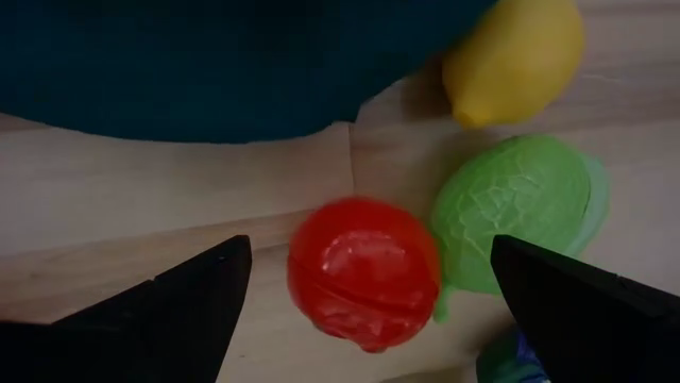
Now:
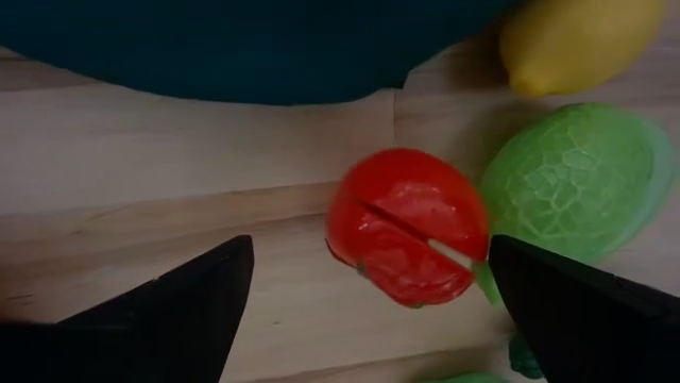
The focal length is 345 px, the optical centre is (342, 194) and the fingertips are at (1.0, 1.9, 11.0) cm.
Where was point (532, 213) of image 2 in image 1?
[478, 231]
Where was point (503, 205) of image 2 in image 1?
[449, 223]
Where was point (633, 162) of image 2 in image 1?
[571, 186]
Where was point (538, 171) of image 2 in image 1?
[486, 193]
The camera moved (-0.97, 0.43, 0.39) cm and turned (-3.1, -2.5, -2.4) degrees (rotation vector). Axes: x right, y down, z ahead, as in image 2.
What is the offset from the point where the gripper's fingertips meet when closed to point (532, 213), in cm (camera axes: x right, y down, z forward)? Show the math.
Match in image 1: (478, 231)
Lens distortion: small
With the camera's turn undone = (478, 231) rotated by (3.1, 2.5, 2.4) degrees = (494, 219)
Disparity in x = 494 − 532 = -38 px
Pixels from centre = 494 − 342 = 152 px
Depth = (focal length × move right − pixels from centre × move ahead) ÷ disparity = (345 × (-0.97) − 152 × 0.39) ÷ (-38) = (-334.65 − 59.28) ÷ (-38) = -393.93 ÷ (-38) = 10.4 cm
Right of the camera = (x − centre x) × depth ÷ focal length = (532 − 342) × 10.4 ÷ 345 = 5.7 cm
Down from the camera = (y − centre y) × depth ÷ focal length = (213 − 194) × 10.4 ÷ 345 = 0.6 cm
From the fingertips = (right, down, depth) − fingertips = (5.7, 0.6, 10.4) − (1.0, 1.9, 11.0) = (4.7, -1.3, -0.6) cm
Between the fingers? maybe
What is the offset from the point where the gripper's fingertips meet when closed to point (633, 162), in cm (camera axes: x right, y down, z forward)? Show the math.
Match in image 1: (571, 186)
Lens distortion: small
With the camera's turn undone = (571, 186) rotated by (3.1, 2.5, 2.4) degrees = (594, 177)
Disparity in x = 594 − 633 = -39 px
Pixels from centre = 594 − 342 = 252 px
Depth = (focal length × move right − pixels from centre × move ahead) ÷ disparity = (345 × (-0.97) − 252 × 0.39) ÷ (-39) = (-334.65 − 98.28) ÷ (-39) = -432.93 ÷ (-39) = 11.1 cm
Right of the camera ≈ 9.5 cm
Down from the camera ≈ -1.1 cm
From the fingertips = (right, down, depth) − fingertips = (9.5, -1.1, 11.1) − (1.0, 1.9, 11.0) = (8.5, -3.0, 0.1) cm
Between the fingers? no
